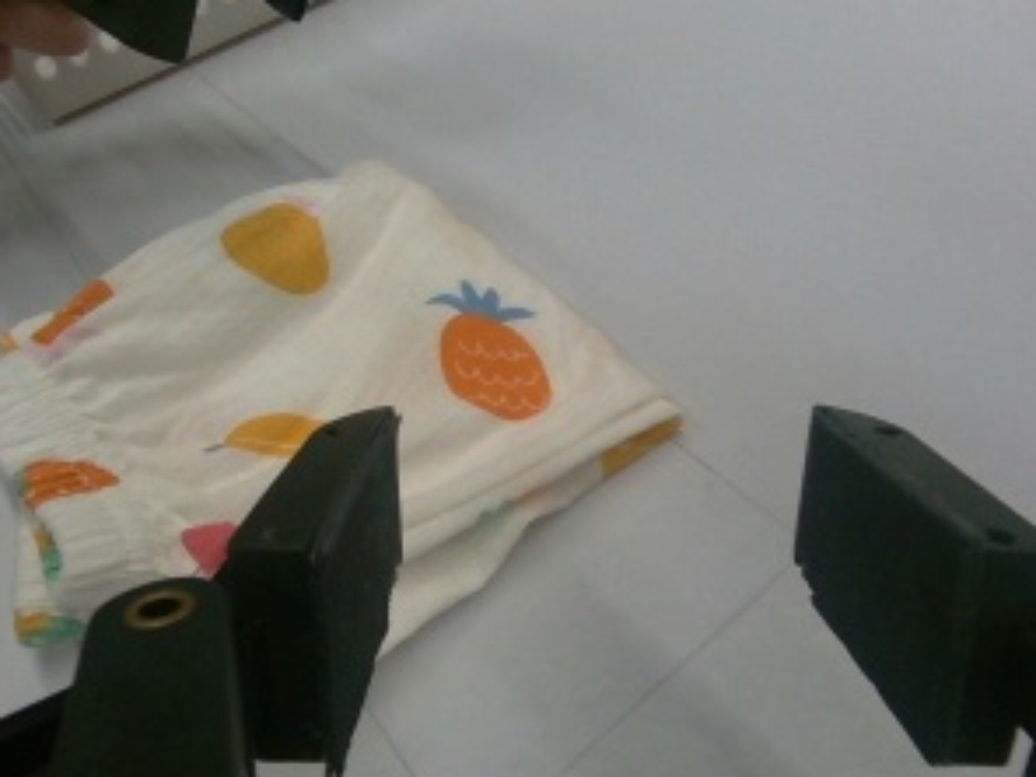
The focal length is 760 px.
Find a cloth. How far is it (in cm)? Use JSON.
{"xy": [316, 351], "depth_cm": 20.1}
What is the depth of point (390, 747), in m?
0.151
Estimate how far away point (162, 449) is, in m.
0.183
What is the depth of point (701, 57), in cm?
30.3
